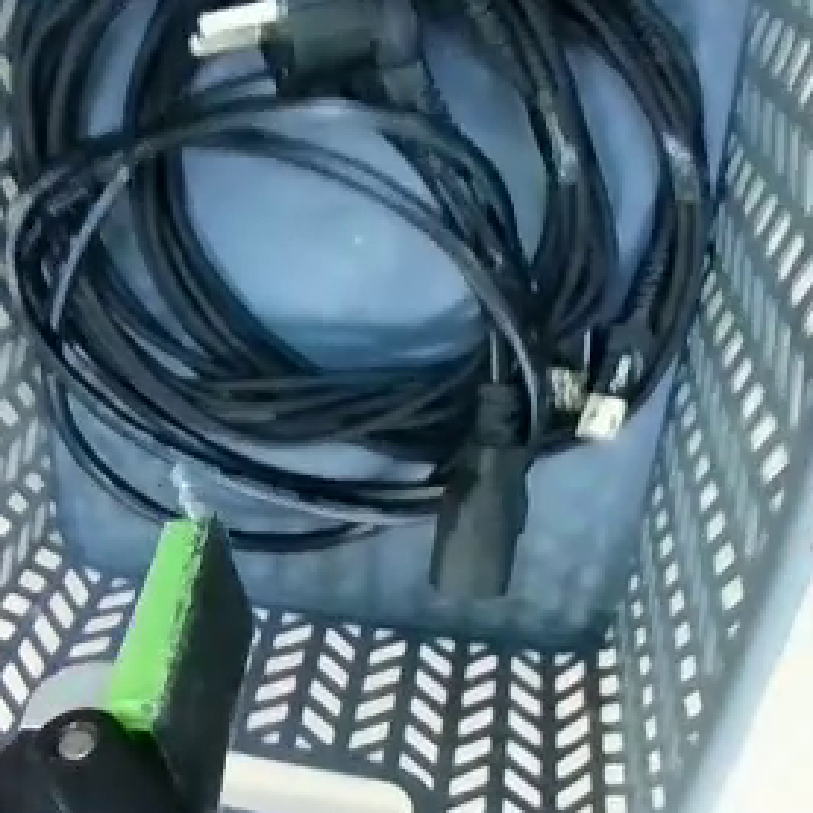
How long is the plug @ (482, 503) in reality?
59 mm or so.
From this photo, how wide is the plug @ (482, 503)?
Around 21 mm across.
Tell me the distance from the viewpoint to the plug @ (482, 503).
I'd estimate 276 mm.
